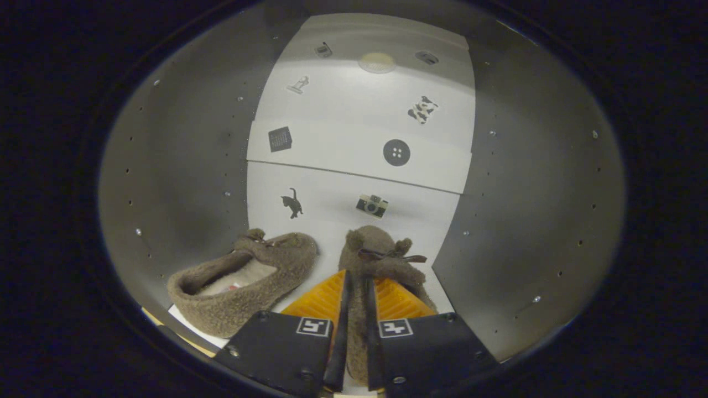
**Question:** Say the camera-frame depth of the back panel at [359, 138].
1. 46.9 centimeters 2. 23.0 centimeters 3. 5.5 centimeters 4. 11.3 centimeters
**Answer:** 2.

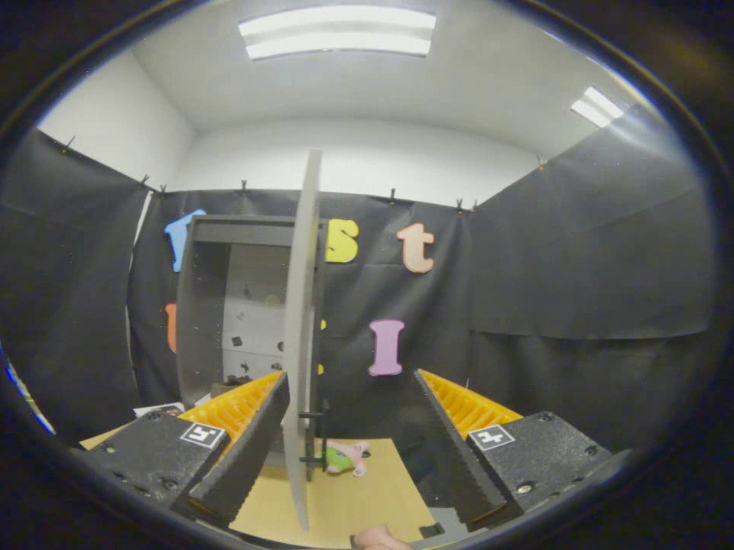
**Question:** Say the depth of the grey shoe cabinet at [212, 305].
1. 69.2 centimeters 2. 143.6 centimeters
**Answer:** 1.

